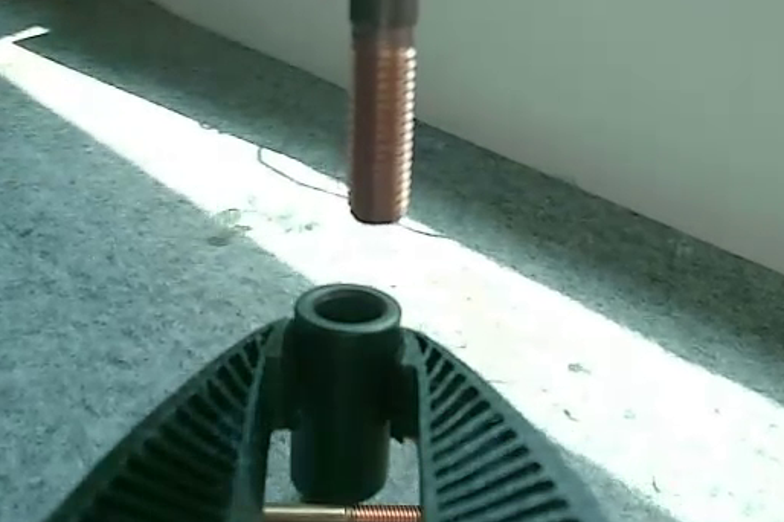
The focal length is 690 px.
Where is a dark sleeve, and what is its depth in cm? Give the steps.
Position in the image: (345, 380)
Edge pixels: (344, 284), (344, 504)
Apparent size = 504 - 284 = 220 px
Real size: about 3.9 cm
Depth = focal length * real size / apparent size = 690 * 3.9 / 220 = 12.2 cm
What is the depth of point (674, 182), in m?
0.442
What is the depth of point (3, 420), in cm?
25.1
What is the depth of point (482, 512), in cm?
8.1
